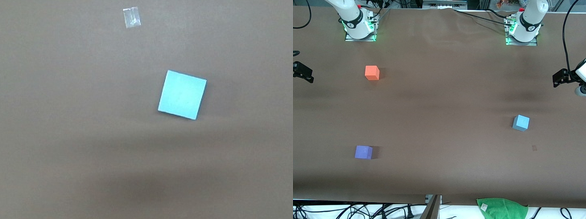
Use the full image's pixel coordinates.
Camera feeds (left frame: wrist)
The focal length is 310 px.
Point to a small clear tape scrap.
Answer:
(130,18)

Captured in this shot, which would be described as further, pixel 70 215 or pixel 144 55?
pixel 70 215

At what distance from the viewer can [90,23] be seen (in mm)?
508

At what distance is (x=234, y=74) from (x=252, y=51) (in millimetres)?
46

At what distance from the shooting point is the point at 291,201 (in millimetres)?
533

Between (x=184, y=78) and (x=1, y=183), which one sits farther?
(x=1, y=183)

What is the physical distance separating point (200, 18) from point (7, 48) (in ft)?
1.043

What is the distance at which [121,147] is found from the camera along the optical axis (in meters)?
0.535

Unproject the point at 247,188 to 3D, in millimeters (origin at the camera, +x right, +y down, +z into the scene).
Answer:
(176, 139, 534)

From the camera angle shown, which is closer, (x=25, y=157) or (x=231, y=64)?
(x=231, y=64)

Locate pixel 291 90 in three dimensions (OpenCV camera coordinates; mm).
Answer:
(236, -31, 505)

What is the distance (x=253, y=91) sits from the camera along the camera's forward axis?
0.510 meters

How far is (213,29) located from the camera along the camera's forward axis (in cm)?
49.8

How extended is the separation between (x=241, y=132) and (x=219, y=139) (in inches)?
1.49

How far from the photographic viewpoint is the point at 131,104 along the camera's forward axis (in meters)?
0.524

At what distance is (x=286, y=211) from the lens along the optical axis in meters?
0.535

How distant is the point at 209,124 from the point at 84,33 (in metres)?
0.254

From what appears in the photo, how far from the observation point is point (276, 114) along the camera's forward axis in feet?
1.684
